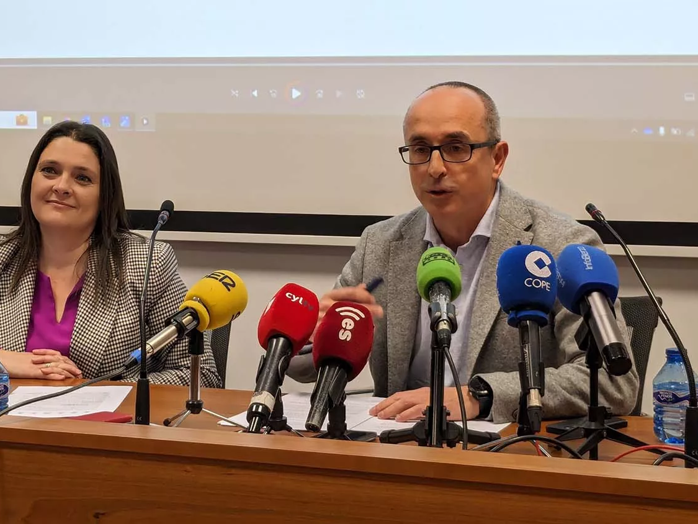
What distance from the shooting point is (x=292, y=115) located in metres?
3.16

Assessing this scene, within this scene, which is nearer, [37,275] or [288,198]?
[37,275]

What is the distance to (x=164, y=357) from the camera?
86.6 inches

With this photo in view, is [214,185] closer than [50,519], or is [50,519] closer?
[50,519]

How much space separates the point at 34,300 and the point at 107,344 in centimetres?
30

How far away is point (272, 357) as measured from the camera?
46.3 inches

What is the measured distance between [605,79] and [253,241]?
1392 mm

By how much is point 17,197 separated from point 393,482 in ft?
9.65

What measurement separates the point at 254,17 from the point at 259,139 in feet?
1.51

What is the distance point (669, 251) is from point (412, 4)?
4.09 ft

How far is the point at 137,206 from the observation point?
3317 millimetres

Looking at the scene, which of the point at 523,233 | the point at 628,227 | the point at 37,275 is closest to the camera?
the point at 523,233

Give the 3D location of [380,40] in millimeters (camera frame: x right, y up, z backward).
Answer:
(113, 811, -3036)

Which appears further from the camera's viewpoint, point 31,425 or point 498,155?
point 498,155

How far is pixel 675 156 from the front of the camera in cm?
285

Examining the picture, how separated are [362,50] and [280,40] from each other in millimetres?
321

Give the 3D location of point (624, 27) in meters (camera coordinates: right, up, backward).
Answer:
(0.93, 0.79, -2.83)

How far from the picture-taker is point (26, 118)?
3.37m

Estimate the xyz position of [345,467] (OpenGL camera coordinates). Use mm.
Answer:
(-4, -226, -914)

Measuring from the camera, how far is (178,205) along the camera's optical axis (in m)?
3.27

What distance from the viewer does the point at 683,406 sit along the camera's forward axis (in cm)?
159

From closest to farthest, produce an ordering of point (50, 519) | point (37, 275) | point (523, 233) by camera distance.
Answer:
point (50, 519) < point (523, 233) < point (37, 275)

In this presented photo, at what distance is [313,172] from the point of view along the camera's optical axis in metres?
3.16
